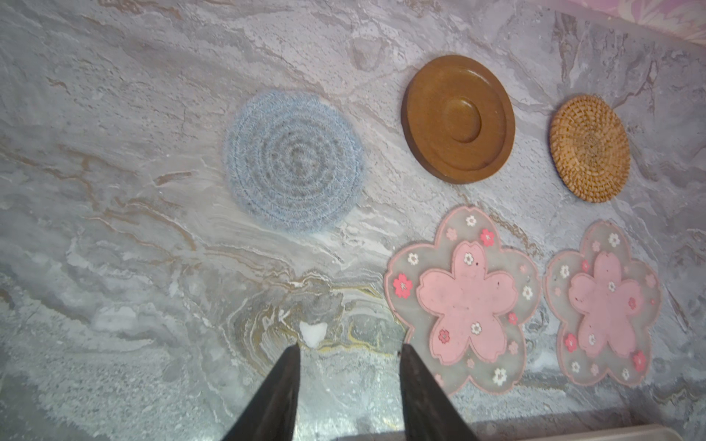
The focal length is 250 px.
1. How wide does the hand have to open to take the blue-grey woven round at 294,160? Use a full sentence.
Side to side, the width of the blue-grey woven round at 294,160 is about 10.7 cm.
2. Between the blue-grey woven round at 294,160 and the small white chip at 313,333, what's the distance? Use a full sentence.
Measured point to point, the blue-grey woven round at 294,160 and the small white chip at 313,333 are 12.4 cm apart.
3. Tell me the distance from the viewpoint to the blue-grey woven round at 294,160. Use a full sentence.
The photo places the blue-grey woven round at 294,160 at a depth of 19.4 cm.
